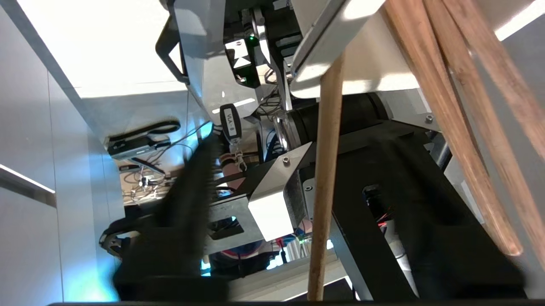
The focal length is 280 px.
Question: If I'm looking through this camera, how far away is the spot at pixel (485, 176)? Use cm. Tell me briefly.
Answer: In camera coordinates, the spot at pixel (485, 176) has a depth of 10.4 cm.

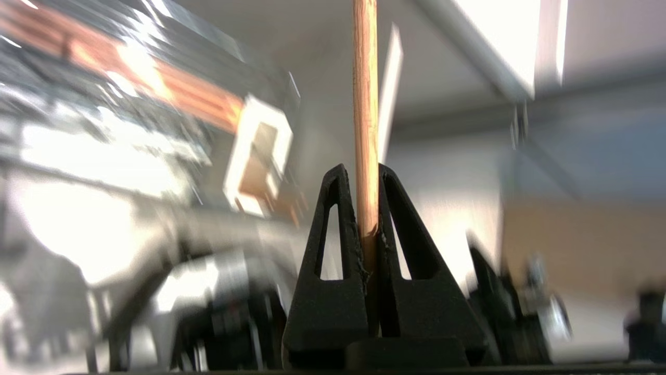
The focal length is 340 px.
Question: If I'm looking through this camera, how far away is the spot at pixel (207, 21)? Use cm. Tell me briefly.
Answer: In camera coordinates, the spot at pixel (207, 21) has a depth of 61.2 cm.

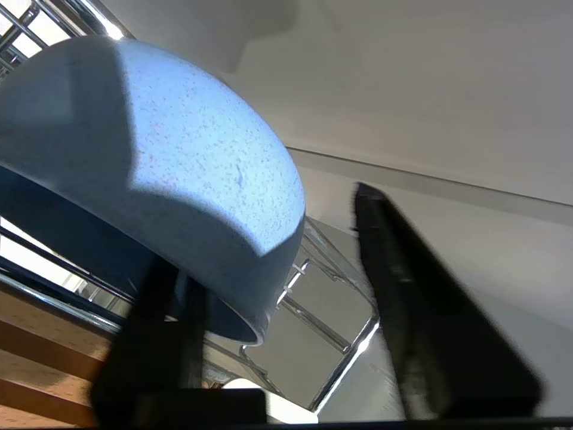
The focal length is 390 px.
Question: If I'm looking through this camera, how far away is the spot at pixel (402, 180)? Use cm. Tell me briefly.
Answer: In camera coordinates, the spot at pixel (402, 180) has a depth of 29.5 cm.

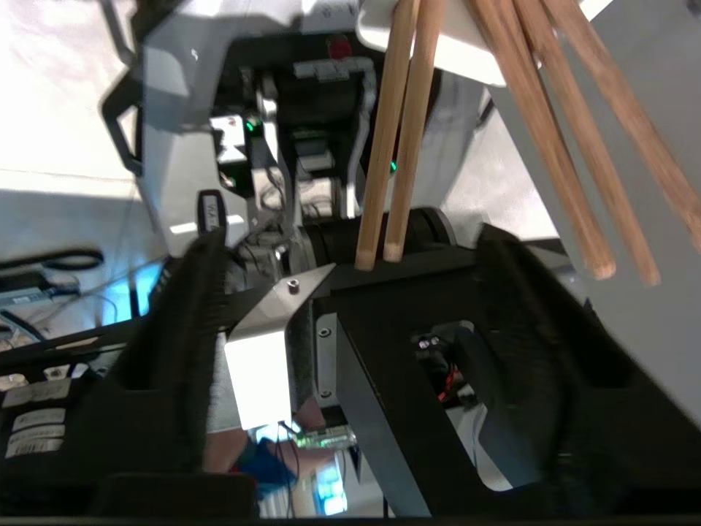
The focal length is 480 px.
Question: If I'm looking through this camera, how far away is the spot at pixel (156, 150)? Use cm. Tell me briefly.
Answer: In camera coordinates, the spot at pixel (156, 150) has a depth of 59.1 cm.

